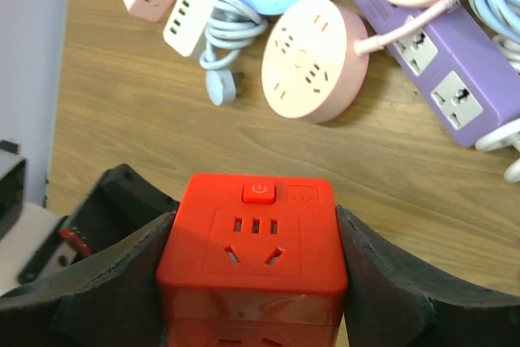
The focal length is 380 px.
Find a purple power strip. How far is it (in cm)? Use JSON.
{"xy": [465, 79], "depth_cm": 24.2}
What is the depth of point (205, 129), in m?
0.43
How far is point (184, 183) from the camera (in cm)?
45.2
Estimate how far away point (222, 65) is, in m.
0.36
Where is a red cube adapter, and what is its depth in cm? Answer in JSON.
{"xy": [253, 280], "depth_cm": 11.3}
